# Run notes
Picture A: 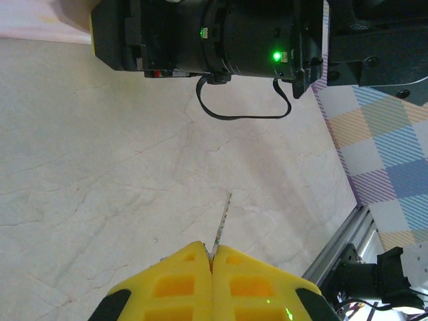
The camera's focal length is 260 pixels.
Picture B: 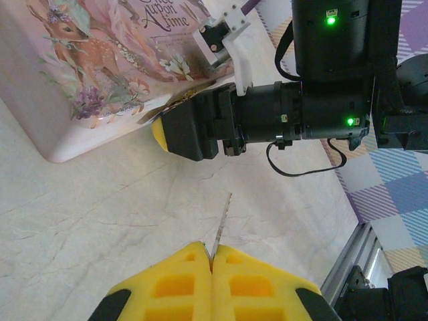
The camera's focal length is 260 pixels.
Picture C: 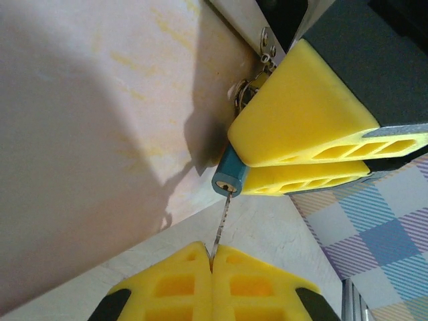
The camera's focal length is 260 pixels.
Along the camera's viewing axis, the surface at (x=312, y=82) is 7.9 centimetres out.
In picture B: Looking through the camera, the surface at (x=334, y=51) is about 18.8 centimetres away.
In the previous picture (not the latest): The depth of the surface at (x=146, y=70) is 21.7 centimetres.
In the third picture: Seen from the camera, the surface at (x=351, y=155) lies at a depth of 8.7 centimetres.
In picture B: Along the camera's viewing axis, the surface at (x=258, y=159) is 45.2 centimetres out.
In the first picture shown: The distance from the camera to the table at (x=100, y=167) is 25.0 centimetres.
